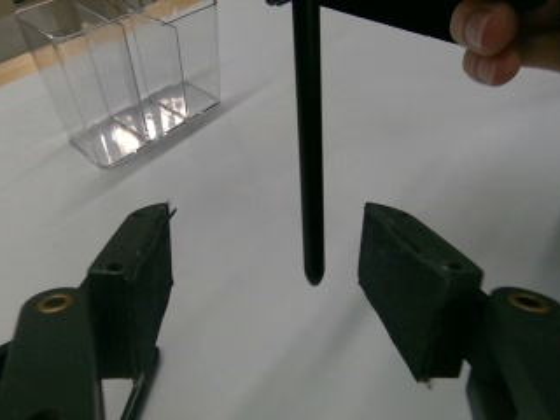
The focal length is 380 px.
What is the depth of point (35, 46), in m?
0.24
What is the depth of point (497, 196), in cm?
25.6
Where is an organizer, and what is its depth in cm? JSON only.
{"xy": [125, 53], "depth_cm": 24.9}
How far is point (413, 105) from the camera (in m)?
0.33
